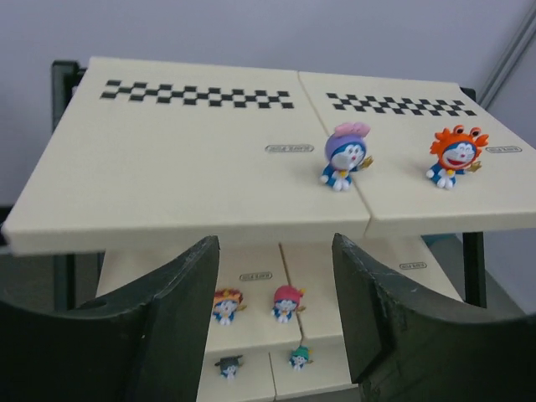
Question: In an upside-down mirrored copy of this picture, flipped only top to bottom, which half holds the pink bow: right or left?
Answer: right

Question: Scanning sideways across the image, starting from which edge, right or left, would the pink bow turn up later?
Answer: left

